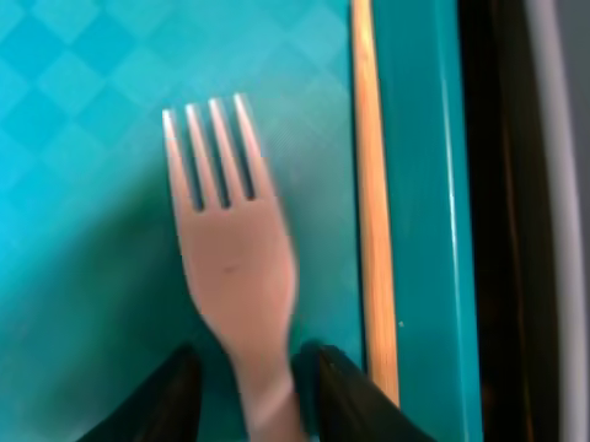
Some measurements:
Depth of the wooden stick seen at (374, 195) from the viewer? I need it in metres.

Roughly 0.101 metres.

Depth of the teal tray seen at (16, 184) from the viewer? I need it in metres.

Roughly 0.091 metres.

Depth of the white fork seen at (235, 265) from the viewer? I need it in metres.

Roughly 0.089 metres.

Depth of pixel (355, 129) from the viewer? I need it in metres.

Roughly 0.103 metres.

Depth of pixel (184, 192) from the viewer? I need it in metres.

Roughly 0.093 metres.

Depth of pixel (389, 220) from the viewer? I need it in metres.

Roughly 0.103 metres.

